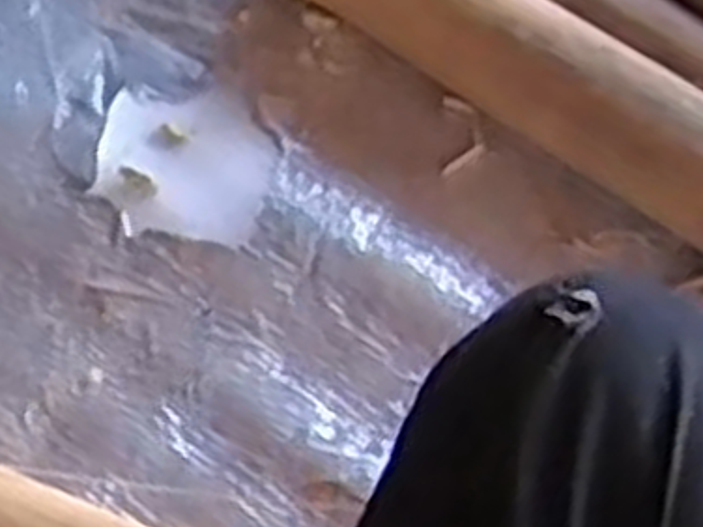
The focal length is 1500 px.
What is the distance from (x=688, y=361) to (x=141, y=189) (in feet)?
1.194

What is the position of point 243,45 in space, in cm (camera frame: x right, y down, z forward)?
(-6.2, -12.6, 86.8)

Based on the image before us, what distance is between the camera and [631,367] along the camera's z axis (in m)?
0.532

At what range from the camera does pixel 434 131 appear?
0.826 meters

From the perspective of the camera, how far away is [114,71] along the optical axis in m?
0.854

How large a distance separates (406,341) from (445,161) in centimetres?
10.9

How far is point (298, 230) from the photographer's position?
2.600 ft

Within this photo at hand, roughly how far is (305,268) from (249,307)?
36mm

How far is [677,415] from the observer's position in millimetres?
524

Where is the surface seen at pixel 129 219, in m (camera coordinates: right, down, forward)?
(-0.119, -0.023, 0.800)

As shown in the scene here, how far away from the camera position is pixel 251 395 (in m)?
0.756

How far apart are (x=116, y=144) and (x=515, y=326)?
0.348 m

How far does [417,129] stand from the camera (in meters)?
0.827

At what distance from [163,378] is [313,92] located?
0.624 feet

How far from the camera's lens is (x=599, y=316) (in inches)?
21.18

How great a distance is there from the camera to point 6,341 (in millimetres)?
778

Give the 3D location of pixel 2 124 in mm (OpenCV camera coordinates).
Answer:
(-195, -78, 835)
